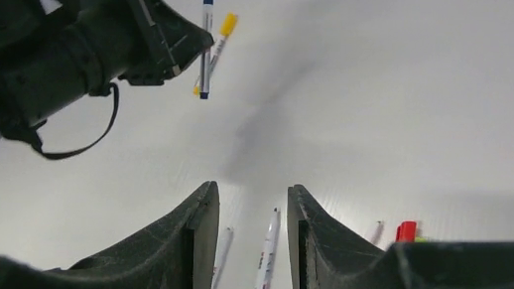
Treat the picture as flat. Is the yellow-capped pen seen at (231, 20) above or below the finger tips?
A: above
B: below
A: above
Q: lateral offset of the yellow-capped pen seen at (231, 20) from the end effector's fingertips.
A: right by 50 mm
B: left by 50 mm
B: left by 50 mm
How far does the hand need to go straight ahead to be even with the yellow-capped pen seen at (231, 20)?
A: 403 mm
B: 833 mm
A: 403 mm
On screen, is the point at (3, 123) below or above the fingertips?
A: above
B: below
A: above
